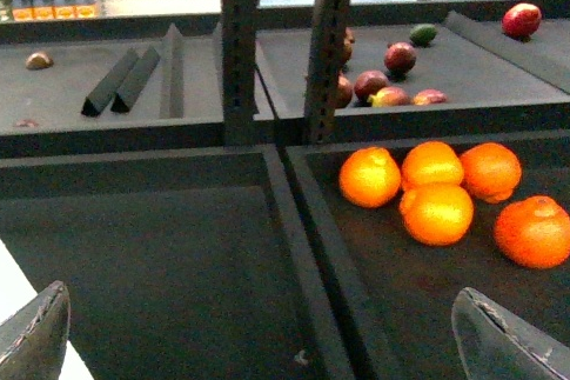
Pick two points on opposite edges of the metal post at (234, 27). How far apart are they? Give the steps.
Actual size ≈ 5.2 cm
Opposite edges: (221, 27), (255, 27)
Size in the image = 255 − 221 = 34 px
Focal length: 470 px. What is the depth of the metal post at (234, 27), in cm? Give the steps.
Depth = focal length × actual size / size in the image = 470 × 5.2 / 34 = 71.9 cm
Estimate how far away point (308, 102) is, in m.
0.79
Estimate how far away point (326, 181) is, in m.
0.82
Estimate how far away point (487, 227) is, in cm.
72.0
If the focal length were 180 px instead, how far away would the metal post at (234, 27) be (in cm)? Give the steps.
Depth = focal length × actual size / size in the image = 180 × 5.2 / 34 = 27.5 cm
